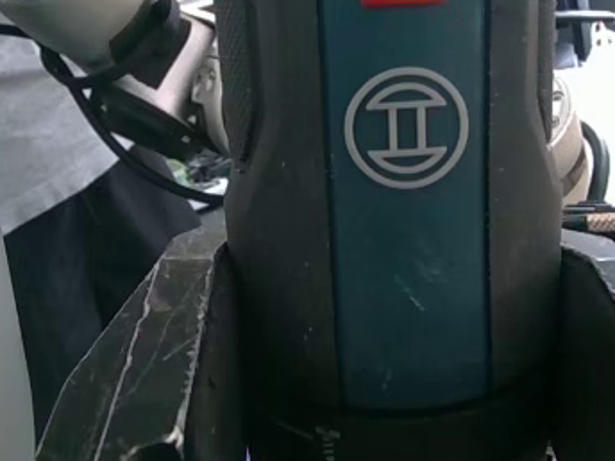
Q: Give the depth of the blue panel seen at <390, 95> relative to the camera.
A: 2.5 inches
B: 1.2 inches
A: A
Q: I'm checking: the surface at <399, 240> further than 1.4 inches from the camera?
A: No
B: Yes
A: B
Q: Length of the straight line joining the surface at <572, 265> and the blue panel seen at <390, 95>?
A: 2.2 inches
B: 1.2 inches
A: B
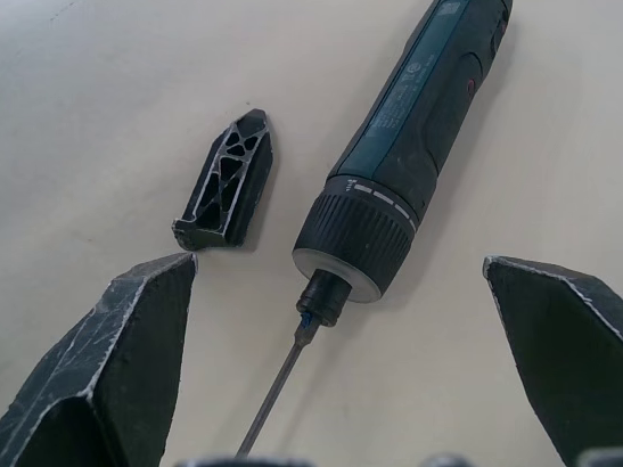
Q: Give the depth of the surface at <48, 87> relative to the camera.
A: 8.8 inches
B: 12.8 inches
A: A
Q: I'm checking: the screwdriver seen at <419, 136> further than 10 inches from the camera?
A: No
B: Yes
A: A
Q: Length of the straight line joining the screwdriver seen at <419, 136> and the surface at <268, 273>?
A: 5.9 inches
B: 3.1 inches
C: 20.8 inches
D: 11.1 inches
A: B
